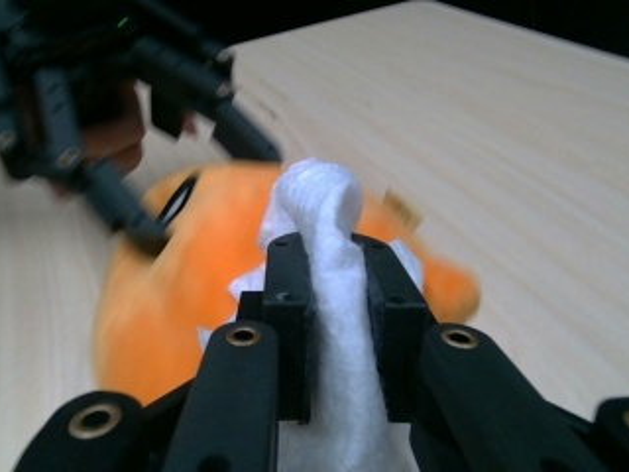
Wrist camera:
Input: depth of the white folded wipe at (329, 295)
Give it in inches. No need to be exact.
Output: about 3 in
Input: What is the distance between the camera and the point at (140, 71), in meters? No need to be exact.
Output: about 0.19 m
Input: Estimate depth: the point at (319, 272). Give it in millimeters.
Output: about 91 mm
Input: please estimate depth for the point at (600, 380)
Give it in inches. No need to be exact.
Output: about 8 in
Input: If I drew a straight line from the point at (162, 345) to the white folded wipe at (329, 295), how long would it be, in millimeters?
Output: about 46 mm
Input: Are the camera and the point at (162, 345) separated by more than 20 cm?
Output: no
